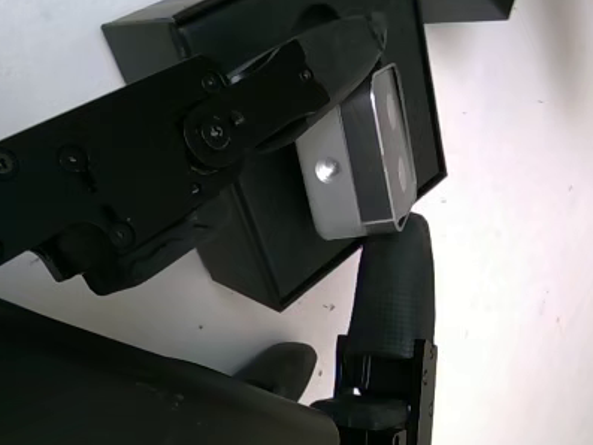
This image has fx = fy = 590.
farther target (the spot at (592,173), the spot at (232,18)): spot at (592,173)
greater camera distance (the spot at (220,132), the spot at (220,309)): spot at (220,309)
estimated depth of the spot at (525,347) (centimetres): 39.1
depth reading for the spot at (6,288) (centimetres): 15.8
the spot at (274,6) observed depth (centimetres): 15.2
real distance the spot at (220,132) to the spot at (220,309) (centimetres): 12.6
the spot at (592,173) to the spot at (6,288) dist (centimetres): 37.1
